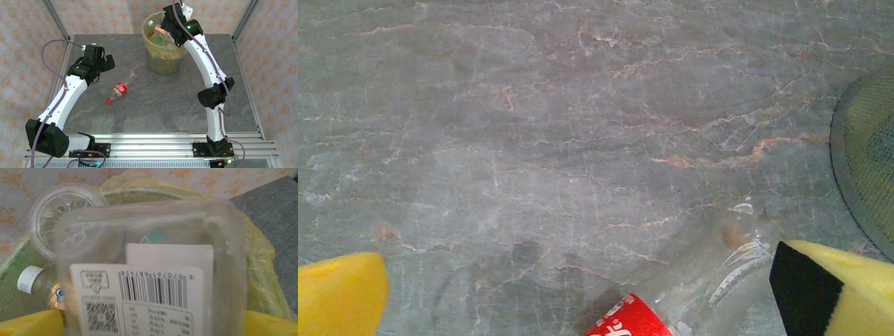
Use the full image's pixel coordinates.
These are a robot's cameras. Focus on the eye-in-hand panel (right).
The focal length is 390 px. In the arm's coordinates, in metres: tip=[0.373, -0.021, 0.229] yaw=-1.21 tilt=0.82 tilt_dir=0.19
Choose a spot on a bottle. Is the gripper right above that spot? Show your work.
Bottle: at (678, 315)
Going straight down, the gripper lands at: (531, 262)
Offset right in the picture ≈ 0.111 m
Offset up in the picture ≈ -0.038 m
Picture right, in the arm's axes = (cos(yaw), sin(yaw)) = (cos(-1.21), sin(-1.21)) = (0.353, -0.936)
Picture up, in the arm's axes = (-sin(yaw), cos(yaw)) = (0.936, 0.353)
Move = offset right × picture right + offset up × picture up = 0.111 × (0.353, -0.936) + (-0.038) × (0.936, 0.353) = (0.004, -0.117) m
Goal = tip + move = (0.373, -0.021) + (0.004, -0.117) = (0.377, -0.138) m
Length of the move = √(0.004² + (-0.117)²) = 0.117 m
Lined up (within 0.02 m)? 0.117 ≥ 0.02, so no
